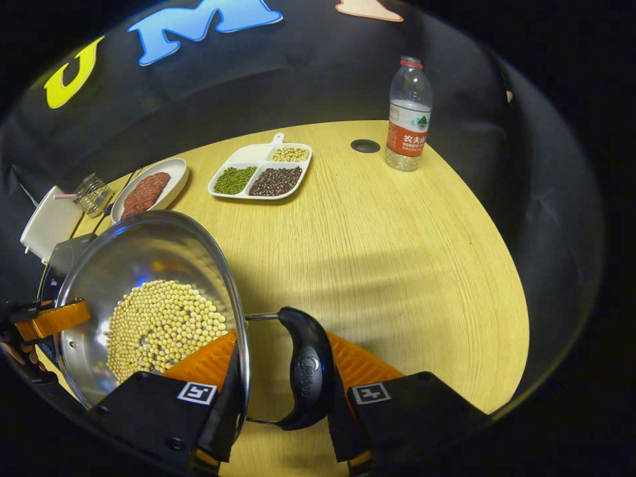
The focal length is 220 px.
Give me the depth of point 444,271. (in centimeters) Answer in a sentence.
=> Point 444,271 lies at roughly 20.6 cm from the camera.
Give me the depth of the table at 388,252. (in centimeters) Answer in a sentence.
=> The table at 388,252 lies at roughly 22.6 cm from the camera.
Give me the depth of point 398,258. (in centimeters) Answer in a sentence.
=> Point 398,258 lies at roughly 22.0 cm from the camera.
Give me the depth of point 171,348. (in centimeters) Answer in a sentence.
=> Point 171,348 lies at roughly 14.0 cm from the camera.
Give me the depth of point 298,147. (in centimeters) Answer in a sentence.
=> Point 298,147 lies at roughly 35.3 cm from the camera.
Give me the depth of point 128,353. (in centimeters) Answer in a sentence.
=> Point 128,353 lies at roughly 12.6 cm from the camera.
